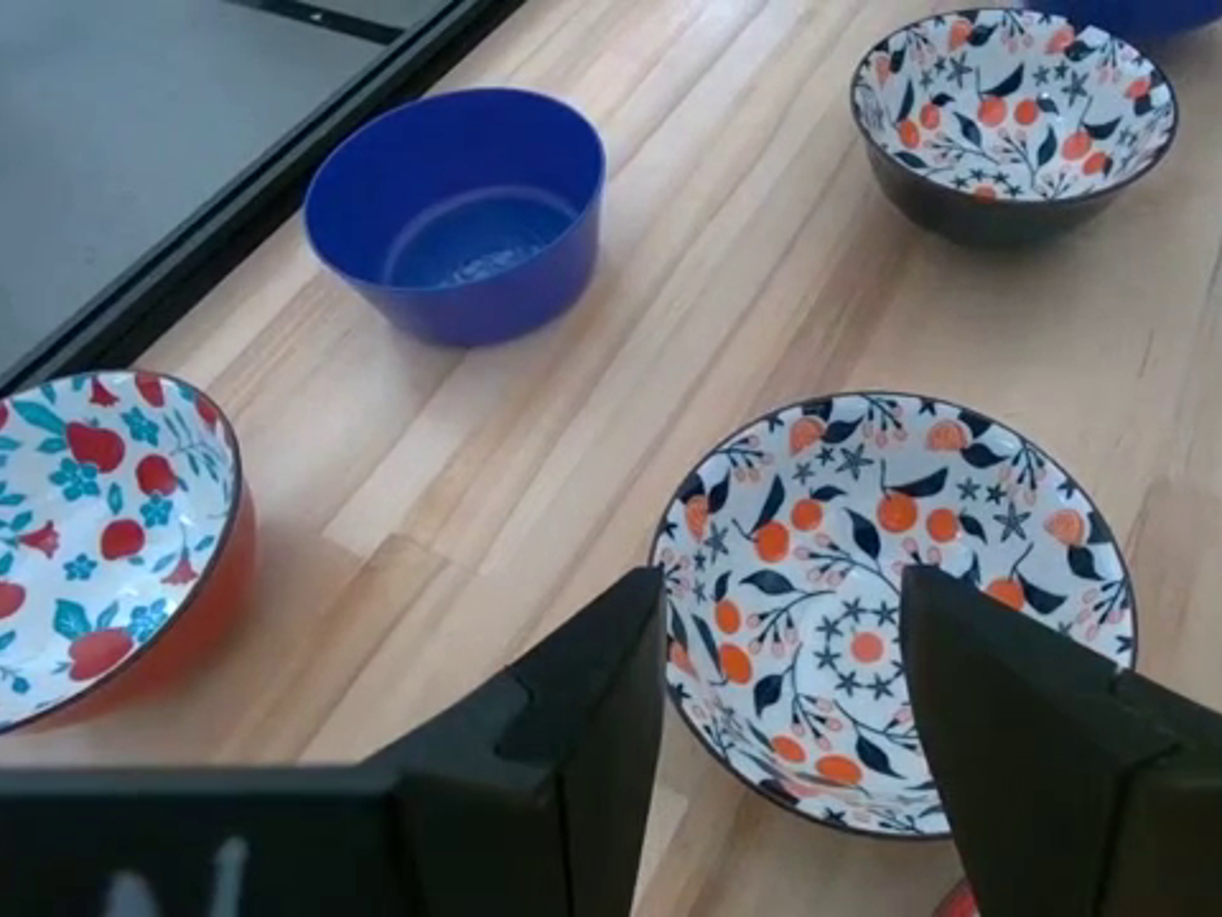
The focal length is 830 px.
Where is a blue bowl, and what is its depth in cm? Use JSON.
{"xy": [456, 192], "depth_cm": 37.3}
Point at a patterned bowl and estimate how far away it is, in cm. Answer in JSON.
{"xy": [1017, 110], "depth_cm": 35.2}
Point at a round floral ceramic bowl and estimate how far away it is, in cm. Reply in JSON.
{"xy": [869, 482], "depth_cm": 25.4}
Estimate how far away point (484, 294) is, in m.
0.302
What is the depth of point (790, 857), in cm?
22.7
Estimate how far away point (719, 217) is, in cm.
36.6
